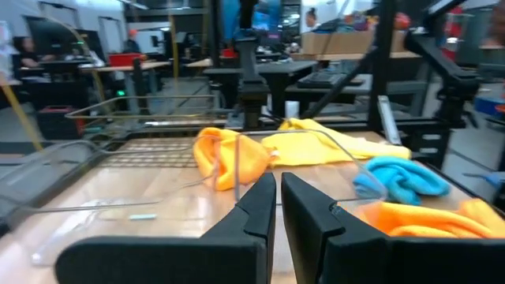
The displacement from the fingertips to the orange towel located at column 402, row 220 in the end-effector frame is 16.4 centimeters to the right, 13.2 centimeters down and 15.6 centimeters forward.
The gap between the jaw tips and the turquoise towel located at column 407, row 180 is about 38.6 centimeters.
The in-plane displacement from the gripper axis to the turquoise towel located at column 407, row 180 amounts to 23.6 centimeters to the right and 13.9 centimeters down.
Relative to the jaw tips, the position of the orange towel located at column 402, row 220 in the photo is lower.
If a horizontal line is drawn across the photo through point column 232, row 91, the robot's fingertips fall below it.
